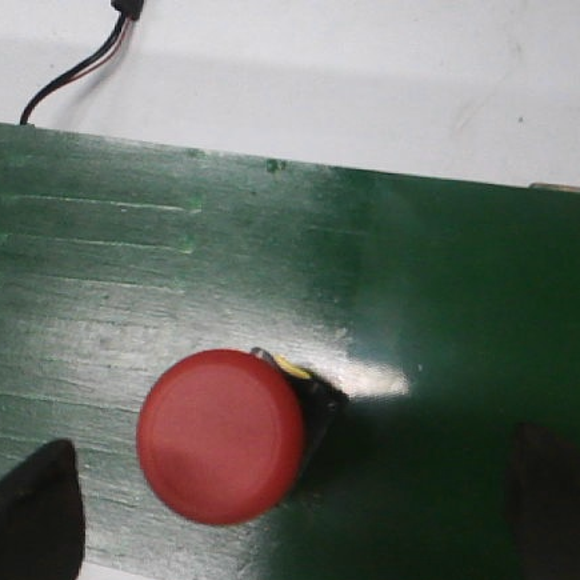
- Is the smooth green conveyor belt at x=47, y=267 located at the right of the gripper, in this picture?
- Nope
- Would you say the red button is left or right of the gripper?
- Confirmed: left.
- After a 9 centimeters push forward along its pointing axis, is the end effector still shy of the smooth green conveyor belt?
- Yep
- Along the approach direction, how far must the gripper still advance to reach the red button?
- 1.9 centimeters.
